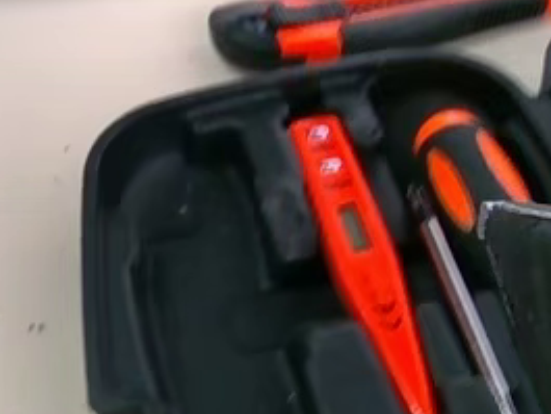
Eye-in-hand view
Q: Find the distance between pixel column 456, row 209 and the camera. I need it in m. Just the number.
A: 0.246
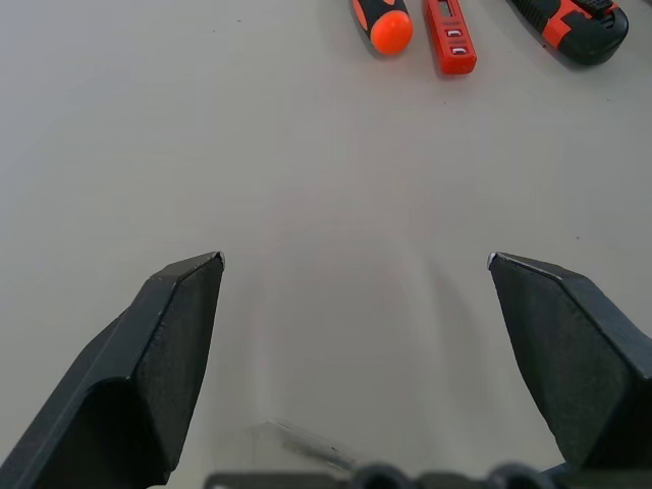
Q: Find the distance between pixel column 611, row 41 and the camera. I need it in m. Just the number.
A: 0.196
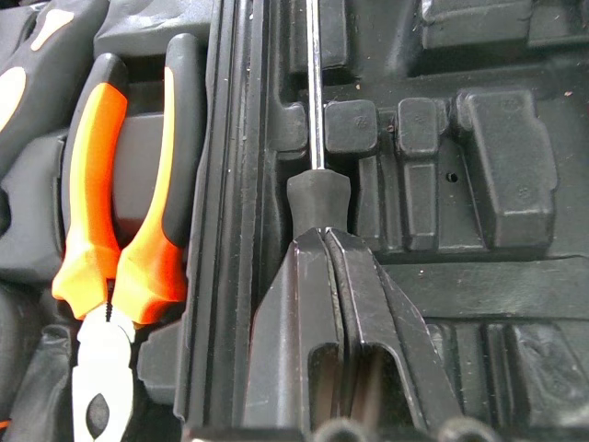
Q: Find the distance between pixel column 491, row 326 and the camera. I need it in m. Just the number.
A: 0.100
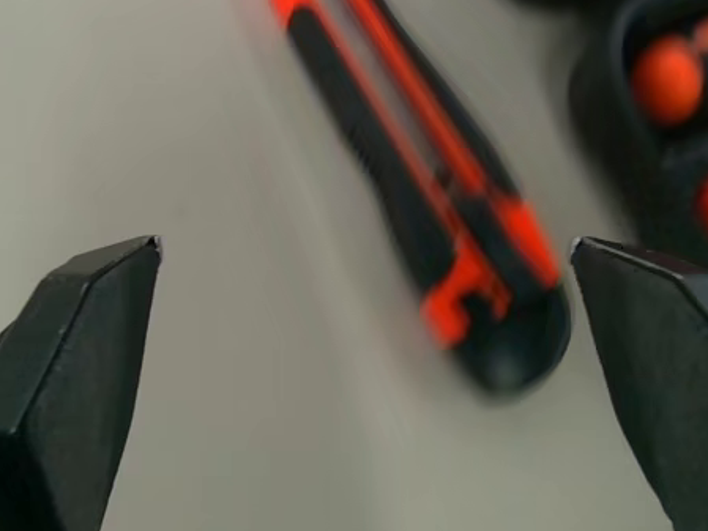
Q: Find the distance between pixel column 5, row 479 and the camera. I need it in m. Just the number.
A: 0.061
